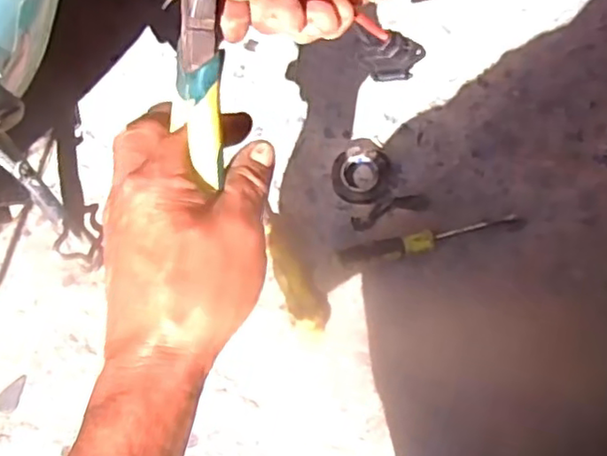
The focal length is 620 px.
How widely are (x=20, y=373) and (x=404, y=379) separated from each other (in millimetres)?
370

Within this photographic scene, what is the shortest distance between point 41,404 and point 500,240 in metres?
0.47

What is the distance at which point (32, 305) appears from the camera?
0.62 metres

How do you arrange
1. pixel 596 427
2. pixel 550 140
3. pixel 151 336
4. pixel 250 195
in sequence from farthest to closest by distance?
pixel 550 140 → pixel 596 427 → pixel 250 195 → pixel 151 336

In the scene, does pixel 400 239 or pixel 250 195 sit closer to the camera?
pixel 250 195

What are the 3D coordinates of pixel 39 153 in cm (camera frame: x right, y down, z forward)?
(-27.4, -7.7, 65.6)

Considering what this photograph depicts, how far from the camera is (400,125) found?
0.65 meters

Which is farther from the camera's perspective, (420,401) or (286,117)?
(286,117)

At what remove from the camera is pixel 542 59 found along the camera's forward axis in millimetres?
664

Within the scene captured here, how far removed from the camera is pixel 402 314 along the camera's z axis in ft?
1.99

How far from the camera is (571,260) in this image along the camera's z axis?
61.5 cm

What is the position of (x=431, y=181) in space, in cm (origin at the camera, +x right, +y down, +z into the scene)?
(13.2, -4.8, 63.4)

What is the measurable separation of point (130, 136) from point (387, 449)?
393 mm

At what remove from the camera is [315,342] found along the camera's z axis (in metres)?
0.60

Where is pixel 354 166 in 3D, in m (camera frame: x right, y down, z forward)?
(0.052, -0.063, 0.634)

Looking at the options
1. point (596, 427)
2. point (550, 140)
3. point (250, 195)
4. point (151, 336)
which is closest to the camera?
point (151, 336)

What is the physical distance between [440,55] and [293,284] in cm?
29.3

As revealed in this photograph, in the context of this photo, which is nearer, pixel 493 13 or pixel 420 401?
pixel 420 401

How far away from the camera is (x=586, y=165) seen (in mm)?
637

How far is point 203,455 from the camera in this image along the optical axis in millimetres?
583

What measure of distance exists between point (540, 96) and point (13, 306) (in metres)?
0.58

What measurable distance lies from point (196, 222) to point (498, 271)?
417 millimetres

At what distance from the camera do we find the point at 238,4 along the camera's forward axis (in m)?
0.30
